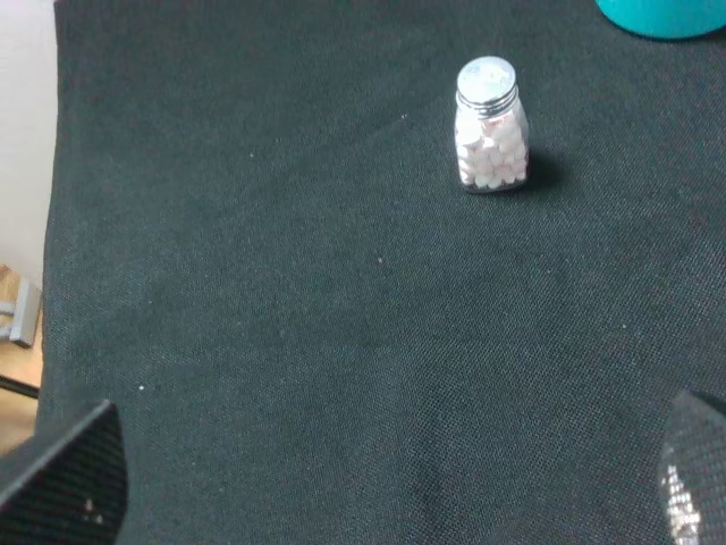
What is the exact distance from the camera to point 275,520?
1.221ft

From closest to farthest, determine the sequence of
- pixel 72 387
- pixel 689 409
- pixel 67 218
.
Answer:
pixel 689 409
pixel 72 387
pixel 67 218

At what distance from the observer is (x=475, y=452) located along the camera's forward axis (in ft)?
1.206

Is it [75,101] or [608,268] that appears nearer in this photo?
[608,268]

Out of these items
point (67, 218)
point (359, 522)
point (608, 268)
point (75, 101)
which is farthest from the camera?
point (75, 101)

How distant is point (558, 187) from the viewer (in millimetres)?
432

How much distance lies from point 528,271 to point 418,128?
13.5 centimetres

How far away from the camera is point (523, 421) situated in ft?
1.211

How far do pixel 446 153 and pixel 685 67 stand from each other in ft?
0.539

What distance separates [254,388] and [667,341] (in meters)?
0.233

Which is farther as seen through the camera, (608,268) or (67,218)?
(67,218)

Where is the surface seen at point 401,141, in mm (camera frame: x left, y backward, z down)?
(-27, -476, -88)

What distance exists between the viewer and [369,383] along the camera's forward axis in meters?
0.397

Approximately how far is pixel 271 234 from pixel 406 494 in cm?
19.2

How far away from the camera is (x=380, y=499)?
0.365 m

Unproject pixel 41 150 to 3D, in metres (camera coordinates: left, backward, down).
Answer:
(0.367, -0.796, -0.136)

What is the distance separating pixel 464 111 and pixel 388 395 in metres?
0.165

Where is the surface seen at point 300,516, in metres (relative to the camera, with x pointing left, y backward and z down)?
(0.033, -0.370, 0.131)

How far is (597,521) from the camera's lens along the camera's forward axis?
34.0 centimetres

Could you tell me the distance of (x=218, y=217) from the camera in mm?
478

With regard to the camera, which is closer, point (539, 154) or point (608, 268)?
point (608, 268)

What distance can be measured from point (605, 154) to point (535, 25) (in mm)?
125

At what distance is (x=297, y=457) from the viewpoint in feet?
1.264
